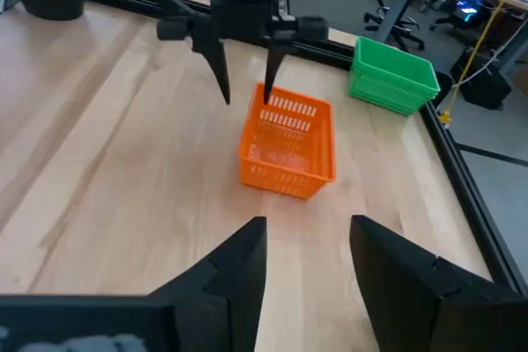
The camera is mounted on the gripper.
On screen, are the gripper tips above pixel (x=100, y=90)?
No

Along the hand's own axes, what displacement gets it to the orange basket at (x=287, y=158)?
Right by 4 mm, then down by 82 mm, then forward by 326 mm

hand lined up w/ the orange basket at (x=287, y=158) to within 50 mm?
No

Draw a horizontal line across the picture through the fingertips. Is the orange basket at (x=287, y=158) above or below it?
Above

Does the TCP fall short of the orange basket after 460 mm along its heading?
No

